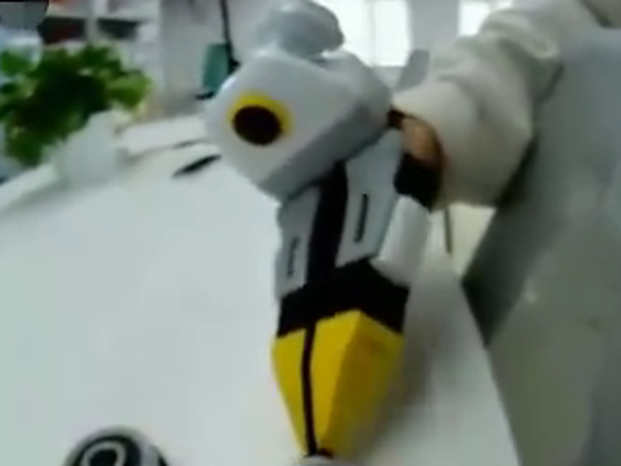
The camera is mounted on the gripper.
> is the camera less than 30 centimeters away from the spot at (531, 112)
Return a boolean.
true
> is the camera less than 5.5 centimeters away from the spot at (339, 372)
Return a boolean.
false
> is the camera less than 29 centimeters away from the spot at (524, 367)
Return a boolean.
true
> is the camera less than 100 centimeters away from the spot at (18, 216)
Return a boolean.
true
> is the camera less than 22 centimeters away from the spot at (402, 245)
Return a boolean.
true
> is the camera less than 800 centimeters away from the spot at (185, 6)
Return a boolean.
true
